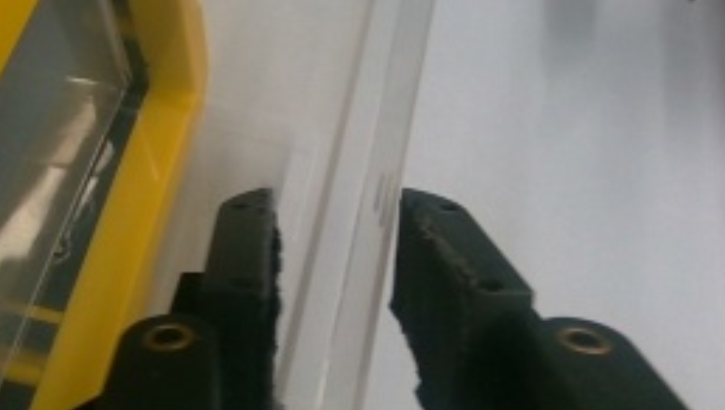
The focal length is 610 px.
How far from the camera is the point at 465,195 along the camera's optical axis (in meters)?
0.220

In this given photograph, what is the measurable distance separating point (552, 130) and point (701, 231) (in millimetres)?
61

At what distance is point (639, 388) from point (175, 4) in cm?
13.8

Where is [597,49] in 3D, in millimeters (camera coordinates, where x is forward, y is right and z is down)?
(258, 93, -63)

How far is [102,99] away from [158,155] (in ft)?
0.084

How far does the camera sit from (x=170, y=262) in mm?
187

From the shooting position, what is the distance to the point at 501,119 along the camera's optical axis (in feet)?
0.775

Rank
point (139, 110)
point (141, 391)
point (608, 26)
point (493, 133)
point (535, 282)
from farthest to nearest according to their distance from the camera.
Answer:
1. point (608, 26)
2. point (493, 133)
3. point (535, 282)
4. point (139, 110)
5. point (141, 391)

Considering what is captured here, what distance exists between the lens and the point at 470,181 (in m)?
0.223

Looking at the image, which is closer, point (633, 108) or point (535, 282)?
point (535, 282)

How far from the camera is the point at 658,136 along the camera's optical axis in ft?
0.801

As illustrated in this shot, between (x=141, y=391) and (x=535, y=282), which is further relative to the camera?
(x=535, y=282)

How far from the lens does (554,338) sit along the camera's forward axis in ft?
0.246

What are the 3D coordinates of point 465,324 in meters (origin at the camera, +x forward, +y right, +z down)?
(0.079, 0.013, 0.015)

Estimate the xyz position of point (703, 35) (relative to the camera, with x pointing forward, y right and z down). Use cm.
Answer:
(26.9, 13.9, -7.0)

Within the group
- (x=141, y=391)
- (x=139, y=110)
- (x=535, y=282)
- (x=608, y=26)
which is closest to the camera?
(x=141, y=391)

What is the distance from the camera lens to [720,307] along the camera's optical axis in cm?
21.8

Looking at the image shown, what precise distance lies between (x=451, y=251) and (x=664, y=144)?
186 mm

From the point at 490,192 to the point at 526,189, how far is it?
0.54 inches

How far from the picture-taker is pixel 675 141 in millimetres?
244

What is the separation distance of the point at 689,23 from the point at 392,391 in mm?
200

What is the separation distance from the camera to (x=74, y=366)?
15.6cm

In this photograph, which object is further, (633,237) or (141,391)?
(633,237)
